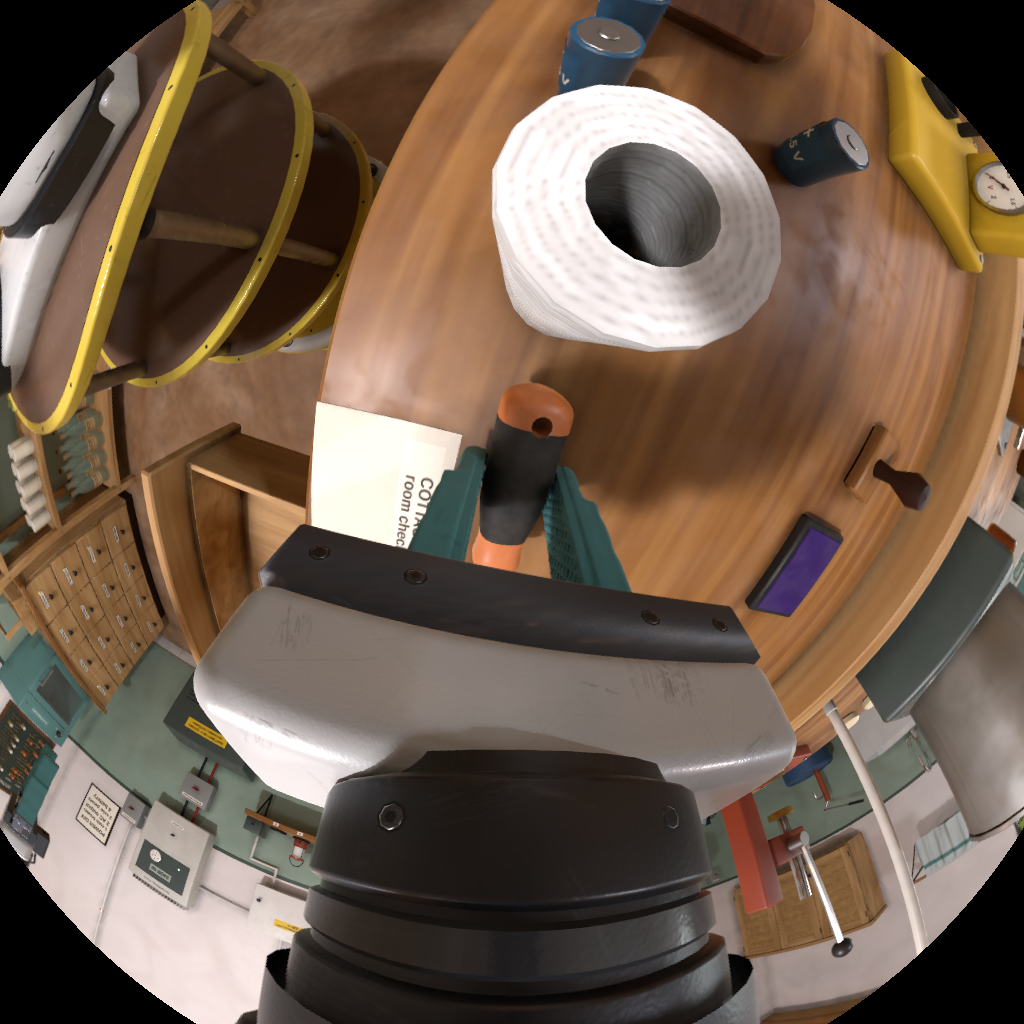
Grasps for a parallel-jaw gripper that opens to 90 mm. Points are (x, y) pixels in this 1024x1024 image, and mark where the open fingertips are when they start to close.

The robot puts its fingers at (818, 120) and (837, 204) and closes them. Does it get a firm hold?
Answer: Yes

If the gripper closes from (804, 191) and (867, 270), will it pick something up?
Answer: No

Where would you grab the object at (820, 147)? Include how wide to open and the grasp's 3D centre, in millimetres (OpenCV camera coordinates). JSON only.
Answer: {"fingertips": [[791, 116], [841, 194]], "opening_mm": 55, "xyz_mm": [174, -203, 75]}

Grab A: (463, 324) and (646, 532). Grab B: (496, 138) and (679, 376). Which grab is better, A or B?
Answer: B

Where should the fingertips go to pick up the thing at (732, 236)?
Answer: [[497, 145], [712, 346]]

